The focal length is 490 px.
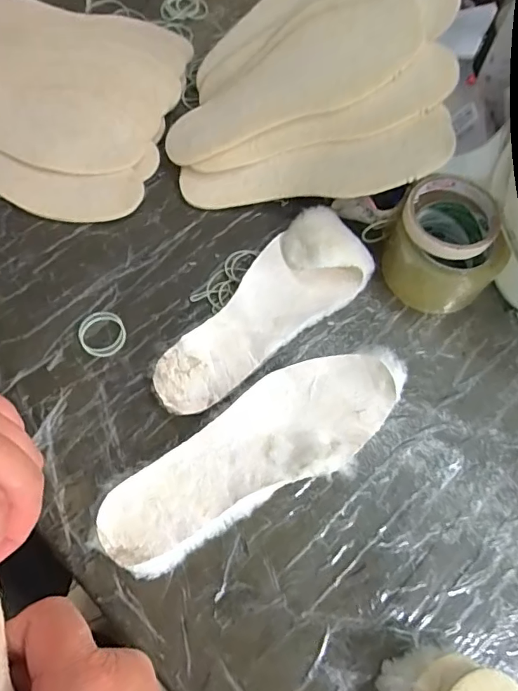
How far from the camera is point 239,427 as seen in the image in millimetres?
420

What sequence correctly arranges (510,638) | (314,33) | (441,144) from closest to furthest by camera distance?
1. (510,638)
2. (441,144)
3. (314,33)

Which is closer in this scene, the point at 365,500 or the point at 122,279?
the point at 365,500

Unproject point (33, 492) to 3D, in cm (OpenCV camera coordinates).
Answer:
(-9.5, 6.2, 20.6)

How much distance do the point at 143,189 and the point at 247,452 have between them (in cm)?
30.3

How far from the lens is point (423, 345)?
479mm

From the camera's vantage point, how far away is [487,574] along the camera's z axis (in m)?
0.402

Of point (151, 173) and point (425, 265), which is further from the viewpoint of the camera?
point (151, 173)

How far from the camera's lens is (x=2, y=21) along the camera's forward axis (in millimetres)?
582

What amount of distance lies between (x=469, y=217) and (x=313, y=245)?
0.162m

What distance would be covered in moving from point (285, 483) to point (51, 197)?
1.234 feet

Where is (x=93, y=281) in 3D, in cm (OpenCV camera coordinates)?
(-16.6, -6.5, 49.0)

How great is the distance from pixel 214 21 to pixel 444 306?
19.11 inches

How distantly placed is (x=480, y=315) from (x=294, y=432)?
0.748 feet

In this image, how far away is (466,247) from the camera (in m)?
0.434

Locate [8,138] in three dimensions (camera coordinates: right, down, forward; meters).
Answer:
(-0.265, -0.218, 0.517)

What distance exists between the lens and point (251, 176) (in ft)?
1.704

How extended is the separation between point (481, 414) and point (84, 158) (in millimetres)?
474

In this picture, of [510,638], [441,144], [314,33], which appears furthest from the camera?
[314,33]

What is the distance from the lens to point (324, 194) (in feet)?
1.625

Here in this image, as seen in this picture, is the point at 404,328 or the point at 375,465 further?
the point at 404,328

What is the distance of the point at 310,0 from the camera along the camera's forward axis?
49.4cm

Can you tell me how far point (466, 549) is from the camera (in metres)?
0.408
